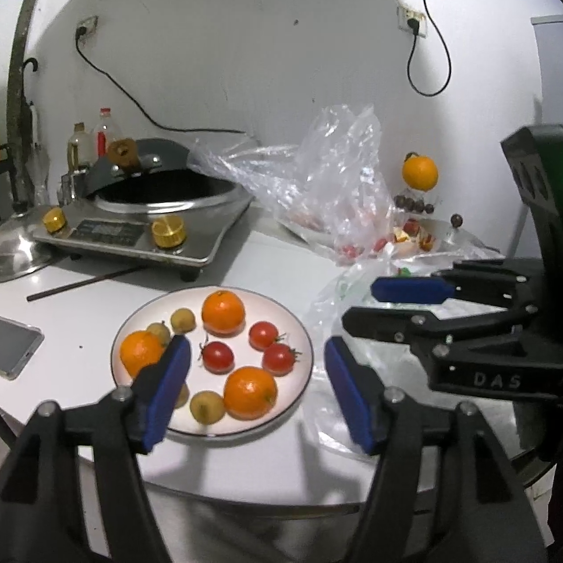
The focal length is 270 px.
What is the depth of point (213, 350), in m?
0.220
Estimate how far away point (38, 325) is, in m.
0.253
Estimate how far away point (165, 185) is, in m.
0.438
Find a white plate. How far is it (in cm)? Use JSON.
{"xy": [260, 307], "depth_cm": 28.9}
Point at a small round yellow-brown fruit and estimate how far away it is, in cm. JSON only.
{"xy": [181, 319], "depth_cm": 26.0}
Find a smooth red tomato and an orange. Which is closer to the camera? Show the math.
Smooth red tomato: pixel (262, 334), depth: about 24.8 cm
Orange: pixel (250, 388), depth: about 17.6 cm
Comparison: 17.6 < 24.8
Answer: orange
